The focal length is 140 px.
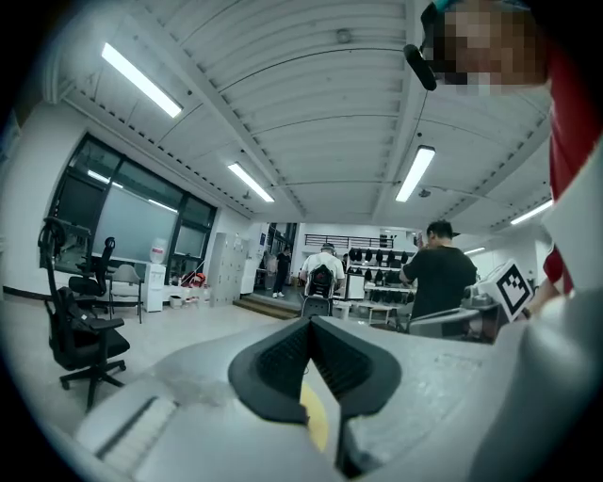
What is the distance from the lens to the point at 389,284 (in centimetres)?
267.0

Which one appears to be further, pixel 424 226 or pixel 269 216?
pixel 269 216

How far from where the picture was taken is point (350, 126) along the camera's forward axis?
4.374 feet

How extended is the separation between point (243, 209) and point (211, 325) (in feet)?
10.51

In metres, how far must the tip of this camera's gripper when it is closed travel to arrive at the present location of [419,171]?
2.09

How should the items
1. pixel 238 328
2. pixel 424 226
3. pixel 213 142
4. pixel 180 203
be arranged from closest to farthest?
1. pixel 213 142
2. pixel 238 328
3. pixel 180 203
4. pixel 424 226

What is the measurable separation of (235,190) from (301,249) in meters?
3.01

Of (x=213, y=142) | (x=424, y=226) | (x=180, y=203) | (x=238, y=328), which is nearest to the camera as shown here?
(x=213, y=142)

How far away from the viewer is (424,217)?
3.03 metres

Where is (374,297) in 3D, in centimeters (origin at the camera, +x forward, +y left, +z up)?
(269.1, -145.2, -109.3)

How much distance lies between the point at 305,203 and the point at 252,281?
2.75 m

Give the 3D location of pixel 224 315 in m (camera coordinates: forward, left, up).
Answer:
(2.494, 1.612, -1.449)

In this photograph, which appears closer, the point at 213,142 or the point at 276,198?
the point at 213,142

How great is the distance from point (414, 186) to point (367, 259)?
1.64m

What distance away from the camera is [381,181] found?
2.17 meters

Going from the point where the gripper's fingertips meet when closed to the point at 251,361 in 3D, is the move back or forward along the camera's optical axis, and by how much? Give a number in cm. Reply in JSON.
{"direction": "back", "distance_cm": 4.8}

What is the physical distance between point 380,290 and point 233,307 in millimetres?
3372

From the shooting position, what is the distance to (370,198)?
9.107 ft

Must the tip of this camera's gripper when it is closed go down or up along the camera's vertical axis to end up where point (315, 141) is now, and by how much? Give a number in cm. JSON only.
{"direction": "up", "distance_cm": 141.7}

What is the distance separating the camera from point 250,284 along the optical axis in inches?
156.56

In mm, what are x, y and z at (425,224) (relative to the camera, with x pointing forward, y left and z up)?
(3004, -3103, 514)

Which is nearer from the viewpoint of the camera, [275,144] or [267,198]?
[275,144]

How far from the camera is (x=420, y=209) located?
2.71 meters

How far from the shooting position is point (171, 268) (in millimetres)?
2436

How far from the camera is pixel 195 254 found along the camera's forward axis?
3.03 metres

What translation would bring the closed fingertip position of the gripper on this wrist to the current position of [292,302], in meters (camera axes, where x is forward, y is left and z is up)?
(3.450, 0.317, -1.469)

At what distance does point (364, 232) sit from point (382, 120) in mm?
4534
